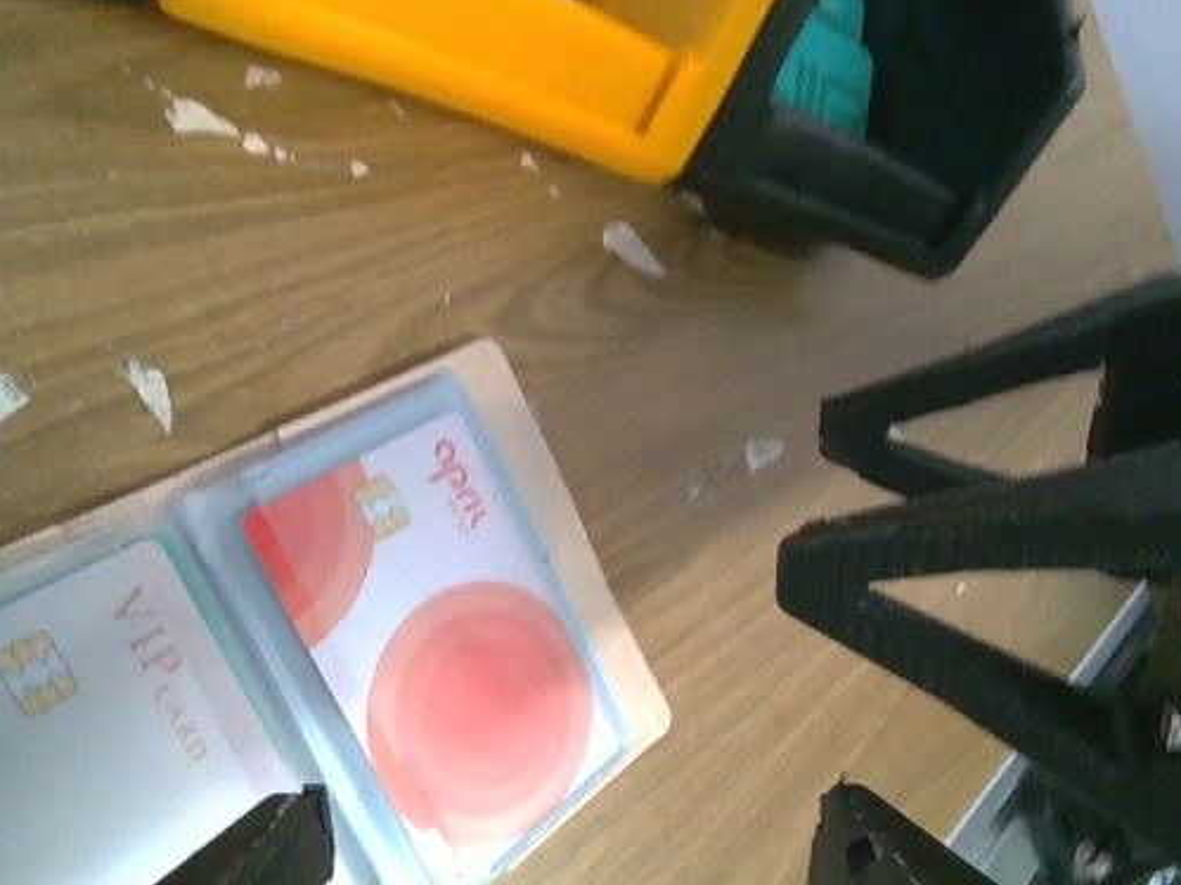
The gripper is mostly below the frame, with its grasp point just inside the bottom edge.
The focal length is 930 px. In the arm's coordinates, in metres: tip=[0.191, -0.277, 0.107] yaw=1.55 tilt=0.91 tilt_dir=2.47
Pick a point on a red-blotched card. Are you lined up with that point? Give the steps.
Red-blotched card: pixel (448, 625)
Going straight down, the gripper lands at: (247, 802)
Error right in the image ≈ 0.035 m
Error up in the image ≈ 0.034 m
Image right, in the arm's axes = (cos(yaw), sin(yaw)) = (cos(1.55), sin(1.55)) = (0.021, 1.000)
Image up, in the arm's axes = (-sin(yaw), cos(yaw)) = (-1.000, 0.021)
Move = error right · image right + error up · image up = 0.035 · (0.021, 1.000) + 0.034 · (-1.000, 0.021) = (-0.033, 0.036) m
Goal = tip + move = (0.191, -0.277) + (-0.033, 0.036) = (0.158, -0.241) m
Distance to move = √((-0.033)² + 0.036²) = 0.049 m
Lined up (within 0.02 m)? 0.049 ≥ 0.02, so no
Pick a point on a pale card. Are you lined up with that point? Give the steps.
Pale card: pixel (20, 767)
Going straight down, the gripper lands at: (247, 802)
Error right in the image ≈ -0.040 m
Error up in the image ≈ 0.007 m
Image right, in the arm's axes = (cos(yaw), sin(yaw)) = (cos(1.55), sin(1.55)) = (0.021, 1.000)
Image up, in the arm's axes = (-sin(yaw), cos(yaw)) = (-1.000, 0.021)
Move = error right · image right + error up · image up = -0.040 · (0.021, 1.000) + 0.007 · (-1.000, 0.021) = (-0.008, -0.040) m
Goal = tip + move = (0.191, -0.277) + (-0.008, -0.040) = (0.183, -0.317) m
Distance to move = √((-0.008)² + (-0.040)²) = 0.041 m
Lined up (within 0.02 m)? 0.041 ≥ 0.02, so no
